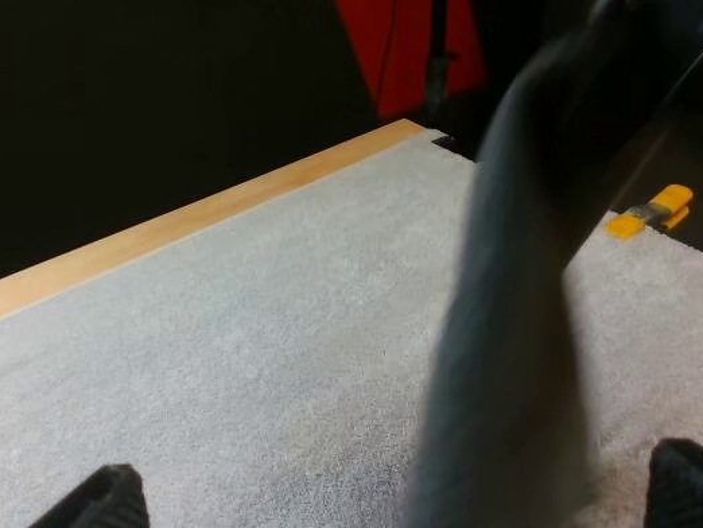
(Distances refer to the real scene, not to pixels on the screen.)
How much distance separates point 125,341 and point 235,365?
0.078 meters

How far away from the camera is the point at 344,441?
0.430 m

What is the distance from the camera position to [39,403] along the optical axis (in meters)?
0.470

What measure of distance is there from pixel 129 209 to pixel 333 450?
0.423 metres

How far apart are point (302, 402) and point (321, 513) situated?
0.078m

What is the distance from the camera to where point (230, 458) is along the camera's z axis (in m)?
0.424

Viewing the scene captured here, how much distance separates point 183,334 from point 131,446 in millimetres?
97

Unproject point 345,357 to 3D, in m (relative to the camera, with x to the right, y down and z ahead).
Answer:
(-0.004, 0.056, 0.488)

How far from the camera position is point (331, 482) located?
1.335ft

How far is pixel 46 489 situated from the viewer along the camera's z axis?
420 millimetres

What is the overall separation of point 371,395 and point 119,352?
0.532 feet

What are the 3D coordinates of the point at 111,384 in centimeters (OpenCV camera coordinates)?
(-14.0, 7.0, 48.1)

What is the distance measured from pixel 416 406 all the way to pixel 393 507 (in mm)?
70

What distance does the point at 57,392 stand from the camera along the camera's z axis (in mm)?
478

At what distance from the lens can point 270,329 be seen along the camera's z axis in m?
0.517

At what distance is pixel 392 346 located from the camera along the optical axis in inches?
19.43

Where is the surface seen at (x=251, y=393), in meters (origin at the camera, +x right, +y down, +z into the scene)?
(-0.057, 0.074, 0.465)

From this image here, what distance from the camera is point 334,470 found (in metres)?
0.414
